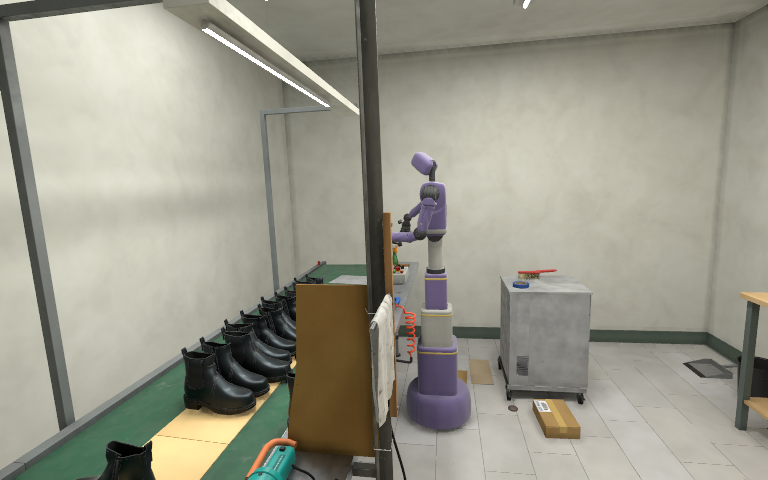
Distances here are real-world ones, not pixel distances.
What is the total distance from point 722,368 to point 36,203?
168.49 inches

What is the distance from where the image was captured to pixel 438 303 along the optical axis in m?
2.469

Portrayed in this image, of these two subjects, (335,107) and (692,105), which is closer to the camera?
(335,107)

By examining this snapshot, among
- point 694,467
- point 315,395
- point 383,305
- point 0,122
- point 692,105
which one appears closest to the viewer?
point 383,305

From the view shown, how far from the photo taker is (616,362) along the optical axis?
3262 millimetres

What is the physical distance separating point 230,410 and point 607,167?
3528mm

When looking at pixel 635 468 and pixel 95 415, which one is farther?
pixel 635 468

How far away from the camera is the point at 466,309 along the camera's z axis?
384.0cm

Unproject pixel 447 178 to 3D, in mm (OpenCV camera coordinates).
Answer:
(603, -584, 3679)

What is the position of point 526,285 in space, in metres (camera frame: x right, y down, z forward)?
(1.001, 0.320, 2.722)

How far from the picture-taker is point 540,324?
2.666 metres

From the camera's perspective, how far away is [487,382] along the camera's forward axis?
3011mm

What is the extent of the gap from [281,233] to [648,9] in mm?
3460

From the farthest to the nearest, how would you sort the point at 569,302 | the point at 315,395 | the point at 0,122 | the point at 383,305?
the point at 569,302 > the point at 0,122 > the point at 315,395 > the point at 383,305

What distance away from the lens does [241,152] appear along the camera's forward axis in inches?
118.92

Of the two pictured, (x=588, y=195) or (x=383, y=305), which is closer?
(x=383, y=305)

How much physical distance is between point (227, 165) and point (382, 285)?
7.495 ft

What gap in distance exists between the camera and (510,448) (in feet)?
7.457

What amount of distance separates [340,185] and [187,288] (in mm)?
1867

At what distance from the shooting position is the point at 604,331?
11.984 feet

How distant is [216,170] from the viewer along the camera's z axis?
2.688 meters

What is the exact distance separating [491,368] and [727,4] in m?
3.225

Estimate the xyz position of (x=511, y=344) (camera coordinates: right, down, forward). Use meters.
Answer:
(0.893, 0.732, 2.714)
